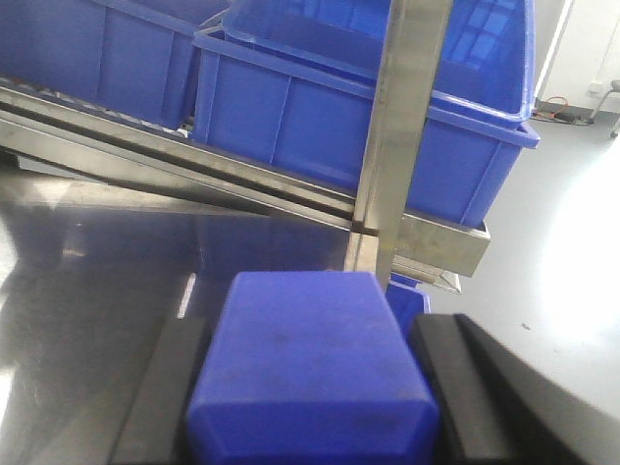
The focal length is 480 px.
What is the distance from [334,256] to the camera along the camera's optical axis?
0.577m

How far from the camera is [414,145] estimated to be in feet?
1.870

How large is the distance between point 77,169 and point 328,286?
2.137 ft

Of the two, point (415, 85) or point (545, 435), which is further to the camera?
point (415, 85)

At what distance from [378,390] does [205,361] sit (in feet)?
0.106

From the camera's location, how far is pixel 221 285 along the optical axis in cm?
49.9

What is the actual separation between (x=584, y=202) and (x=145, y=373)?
9.764ft

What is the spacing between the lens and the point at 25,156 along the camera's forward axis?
0.675 metres

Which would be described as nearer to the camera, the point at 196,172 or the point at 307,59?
the point at 307,59

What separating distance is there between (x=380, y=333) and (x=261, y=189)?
59.8cm

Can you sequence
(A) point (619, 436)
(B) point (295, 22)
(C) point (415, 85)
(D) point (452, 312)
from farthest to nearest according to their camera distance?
(D) point (452, 312)
(B) point (295, 22)
(C) point (415, 85)
(A) point (619, 436)

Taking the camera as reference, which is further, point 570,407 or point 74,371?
point 74,371

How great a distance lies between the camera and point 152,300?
0.466 m

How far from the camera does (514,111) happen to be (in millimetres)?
642

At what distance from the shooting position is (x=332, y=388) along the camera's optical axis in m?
0.082

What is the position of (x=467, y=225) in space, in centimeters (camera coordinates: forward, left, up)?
(68.3, -22.1, 1.0)

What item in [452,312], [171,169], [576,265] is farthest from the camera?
[576,265]

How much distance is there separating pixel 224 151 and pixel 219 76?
103mm

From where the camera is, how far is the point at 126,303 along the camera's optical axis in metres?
0.458

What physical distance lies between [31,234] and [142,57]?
0.313m

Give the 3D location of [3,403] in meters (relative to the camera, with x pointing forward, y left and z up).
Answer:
(0.348, 0.216, -0.120)

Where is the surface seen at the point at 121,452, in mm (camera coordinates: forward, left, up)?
(75, 28, -33)

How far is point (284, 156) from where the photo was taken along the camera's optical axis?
68.7 centimetres
